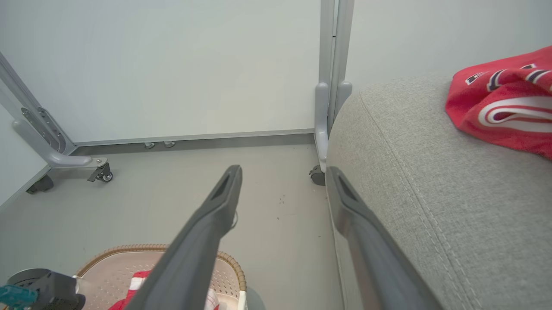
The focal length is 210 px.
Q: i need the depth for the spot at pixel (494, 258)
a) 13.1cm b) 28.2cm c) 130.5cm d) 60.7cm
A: a
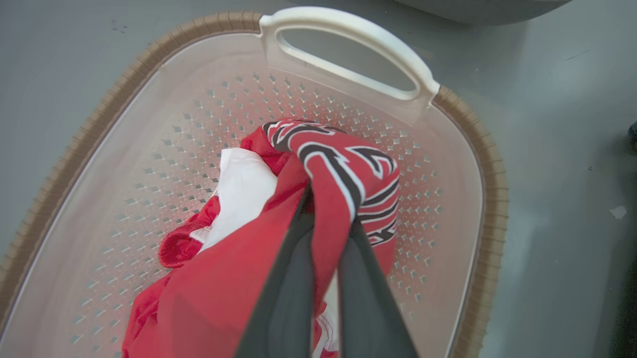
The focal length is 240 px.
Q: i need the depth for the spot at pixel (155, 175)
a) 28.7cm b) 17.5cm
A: b
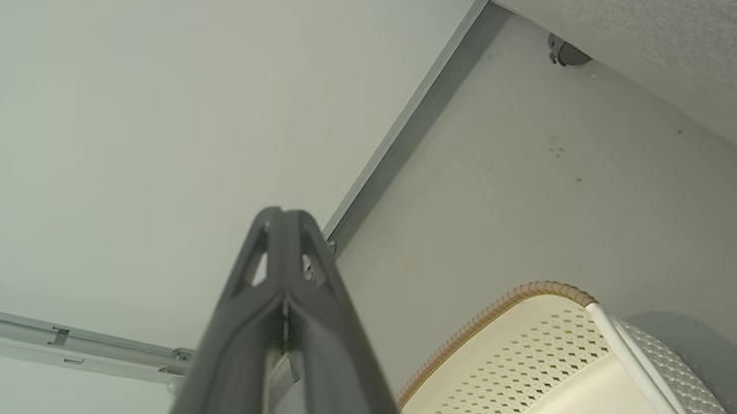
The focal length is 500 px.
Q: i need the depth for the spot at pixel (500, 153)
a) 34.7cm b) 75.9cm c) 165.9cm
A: b
